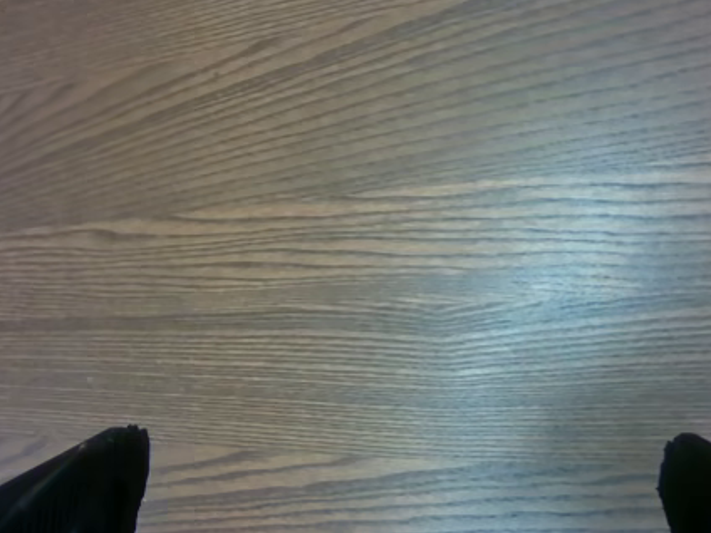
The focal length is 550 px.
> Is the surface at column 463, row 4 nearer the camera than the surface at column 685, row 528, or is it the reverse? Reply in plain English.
The surface at column 685, row 528 is nearer the lens.
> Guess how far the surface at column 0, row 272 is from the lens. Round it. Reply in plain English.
Estimated at 19 in.
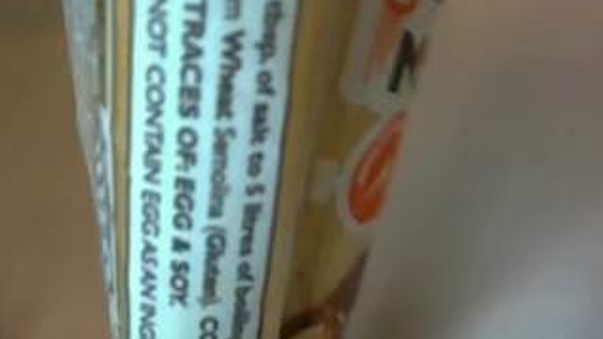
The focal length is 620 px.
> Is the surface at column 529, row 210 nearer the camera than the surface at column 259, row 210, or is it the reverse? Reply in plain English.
The surface at column 259, row 210 is nearer the lens.
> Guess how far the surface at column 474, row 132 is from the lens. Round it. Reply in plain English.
Estimated at 16 in.
